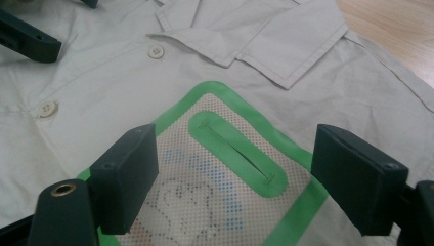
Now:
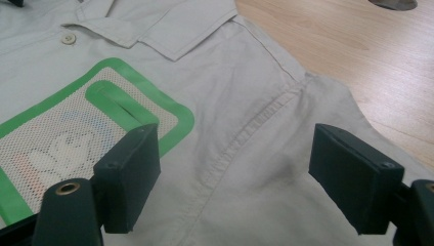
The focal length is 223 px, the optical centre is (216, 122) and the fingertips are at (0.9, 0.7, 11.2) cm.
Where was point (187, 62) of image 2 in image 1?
[303, 91]
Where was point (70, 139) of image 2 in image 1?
[181, 191]
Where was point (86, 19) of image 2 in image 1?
[174, 30]
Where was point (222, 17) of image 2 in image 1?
[334, 34]
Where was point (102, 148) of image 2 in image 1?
[227, 210]
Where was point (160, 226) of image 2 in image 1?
out of view
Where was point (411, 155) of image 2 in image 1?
out of view
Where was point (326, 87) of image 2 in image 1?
out of view
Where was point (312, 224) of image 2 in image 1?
out of view
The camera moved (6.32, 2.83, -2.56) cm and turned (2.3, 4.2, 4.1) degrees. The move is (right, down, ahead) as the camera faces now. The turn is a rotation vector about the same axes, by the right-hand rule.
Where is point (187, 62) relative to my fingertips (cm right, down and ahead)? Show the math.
In image 1: (303, 91)
Lens distortion: small
With the camera's turn undone = (303, 91) rotated by (-2.3, -4.2, -4.1) degrees = (282, 95)
Parallax in x = 282 - 187 = 95 px
Pixels from centre = 282 - 216 = 66 px
Depth = (focal length * move right - pixels from centre * move ahead) / parallax = (223 * 6.32 - 66 * (-2.56)) / 95 = (1409.36 - (-168.96)) / 95 = 1578.32 / 95 = 16.6 cm
Right of the camera = (x - centre x) * depth / focal length = (187 - 216) * 16.6 / 223 = -2.2 cm
Down from the camera = (y - centre y) * depth / focal length = (62 - 122) * 16.6 / 223 = -4.5 cm
Offset = (right, down, depth) - fingertips = (-2.2, -4.5, 16.6) - (0.9, 0.7, 11.2) = (-3.1, -5.2, 5.4) cm
If I closed now, would that point be between the fingertips? no
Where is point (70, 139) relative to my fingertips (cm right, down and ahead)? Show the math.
In image 1: (181, 191)
Lens distortion: small
With the camera's turn undone = (181, 191) rotated by (-2.3, -4.2, -4.1) degrees = (169, 205)
Parallax in x = 169 - 70 = 99 px
Pixels from centre = 169 - 216 = -47 px
Depth = (focal length * move right - pixels from centre * move ahead) / parallax = (223 * 6.32 - (-47) * (-2.56)) / 99 = (1409.36 - 120.32) / 99 = 1289.04 / 99 = 13.0 cm
Right of the camera = (x - centre x) * depth / focal length = (70 - 216) * 13.0 / 223 = -8.5 cm
Down from the camera = (y - centre y) * depth / focal length = (139 - 122) * 13.0 / 223 = 1.0 cm
Offset = (right, down, depth) - fingertips = (-8.5, 1.0, 13.0) - (0.9, 0.7, 11.2) = (-9.4, 0.3, 1.8) cm
If I closed now, would that point be between the fingertips? no
